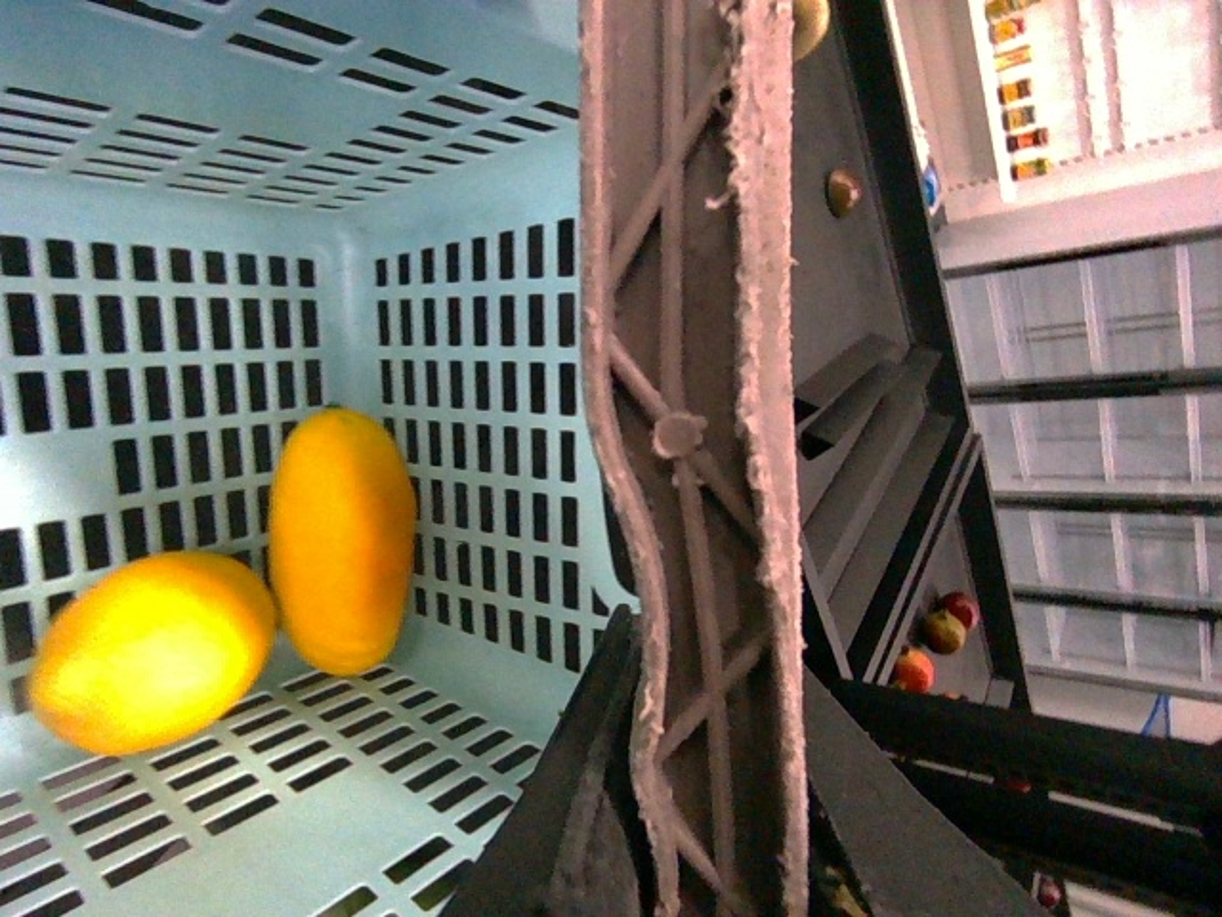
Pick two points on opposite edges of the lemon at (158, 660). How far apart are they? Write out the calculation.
True size ≈ 6.6 cm
Opposite edges: (100, 579), (206, 727)
Size in pixels = √((206 − 100)² + (727 − 579)²) = 182 px
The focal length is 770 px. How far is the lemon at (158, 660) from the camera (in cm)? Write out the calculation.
Depth = focal length × true size / size in pixels = 770 × 6.6 / 182 = 27.9 cm
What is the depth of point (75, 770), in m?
0.272
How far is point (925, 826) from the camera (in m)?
0.064
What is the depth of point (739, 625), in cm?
7.0
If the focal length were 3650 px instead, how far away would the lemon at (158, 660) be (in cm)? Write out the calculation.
Depth = focal length × true size / size in pixels = 3650 × 6.6 / 182 = 132.4 cm
